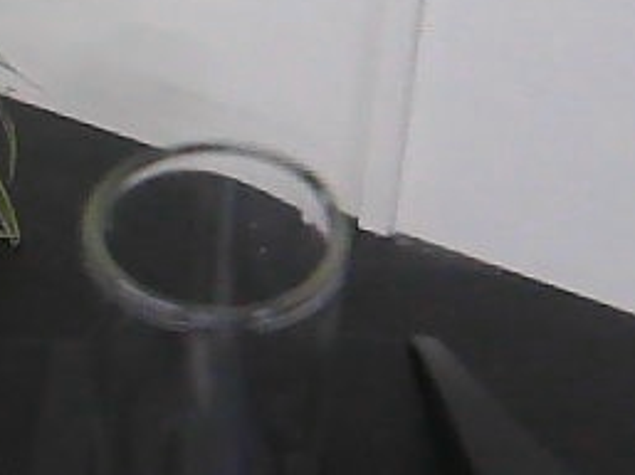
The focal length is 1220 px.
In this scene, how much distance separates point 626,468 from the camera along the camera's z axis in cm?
77.2

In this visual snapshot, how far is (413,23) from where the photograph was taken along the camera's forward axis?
0.922 m

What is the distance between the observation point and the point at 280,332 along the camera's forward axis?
0.093 metres

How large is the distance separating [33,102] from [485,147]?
456 millimetres

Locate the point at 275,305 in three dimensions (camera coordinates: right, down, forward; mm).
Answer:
(-3, 5, 94)

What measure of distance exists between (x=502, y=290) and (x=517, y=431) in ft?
2.778

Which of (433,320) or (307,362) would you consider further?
(433,320)

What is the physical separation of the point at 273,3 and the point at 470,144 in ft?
0.638

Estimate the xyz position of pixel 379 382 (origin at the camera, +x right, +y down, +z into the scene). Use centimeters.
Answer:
(0.5, 1.3, 11.1)

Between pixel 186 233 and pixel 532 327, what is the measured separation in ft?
2.676

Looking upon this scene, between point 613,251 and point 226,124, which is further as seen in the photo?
point 226,124

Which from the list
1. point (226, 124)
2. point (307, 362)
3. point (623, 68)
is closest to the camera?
point (307, 362)

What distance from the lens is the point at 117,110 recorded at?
1101mm

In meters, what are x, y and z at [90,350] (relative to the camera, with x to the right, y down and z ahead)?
(-0.020, 0.010, 0.106)

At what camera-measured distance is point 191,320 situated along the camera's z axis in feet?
0.295

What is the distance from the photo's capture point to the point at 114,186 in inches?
3.90

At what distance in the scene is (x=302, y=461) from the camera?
3.79 inches

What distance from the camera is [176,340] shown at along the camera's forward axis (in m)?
0.091

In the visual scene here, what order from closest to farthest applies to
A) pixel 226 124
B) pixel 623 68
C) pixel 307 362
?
pixel 307 362 < pixel 623 68 < pixel 226 124

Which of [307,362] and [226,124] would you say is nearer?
[307,362]

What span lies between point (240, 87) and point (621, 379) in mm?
382

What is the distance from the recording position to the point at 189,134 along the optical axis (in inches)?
41.26

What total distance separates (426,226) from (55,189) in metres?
0.306
